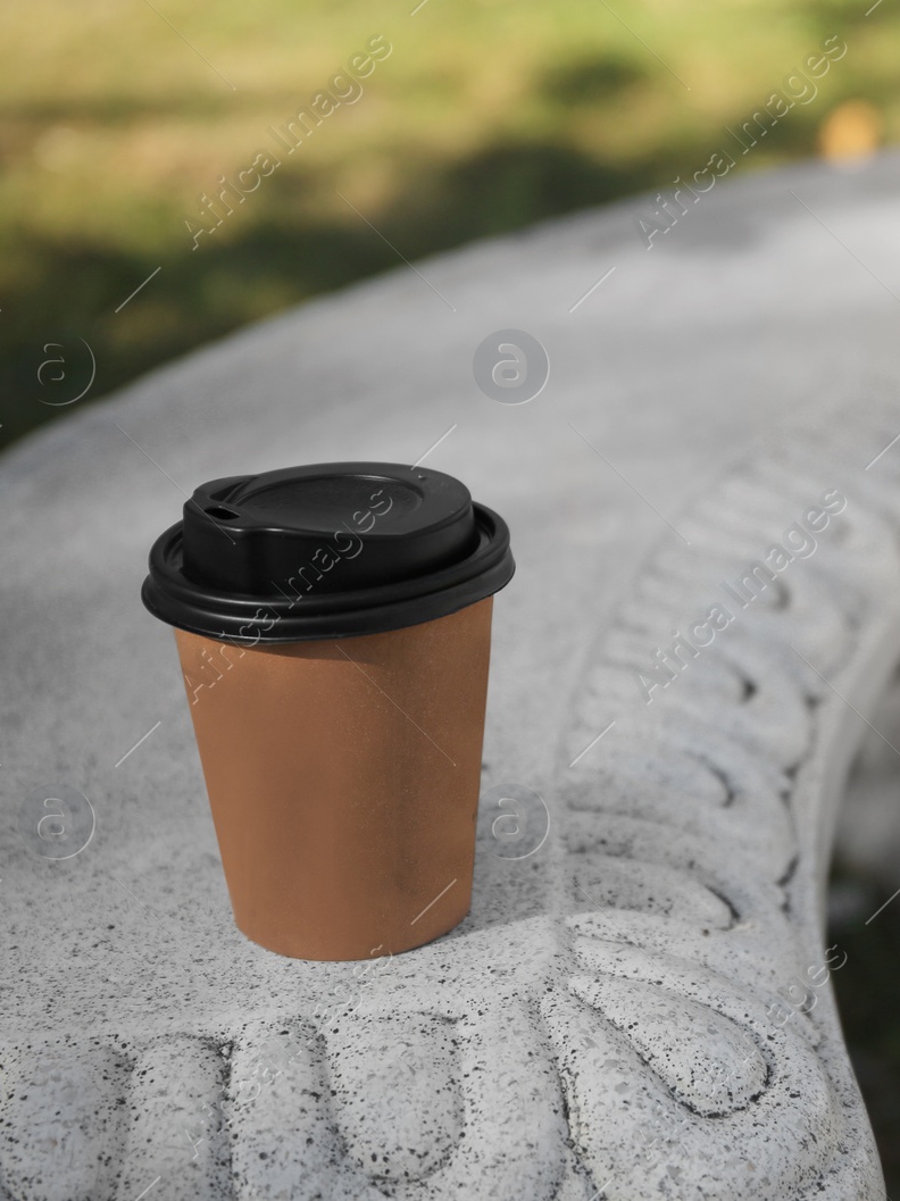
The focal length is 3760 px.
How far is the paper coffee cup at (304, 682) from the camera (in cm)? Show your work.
Edge pixels: (326, 463), (326, 960)
True size: about 12.5 cm
Size in the image = 960 - 463 = 497 px
Depth = focal length * true size / size in the image = 3760 * 12.5 / 497 = 94.6 cm
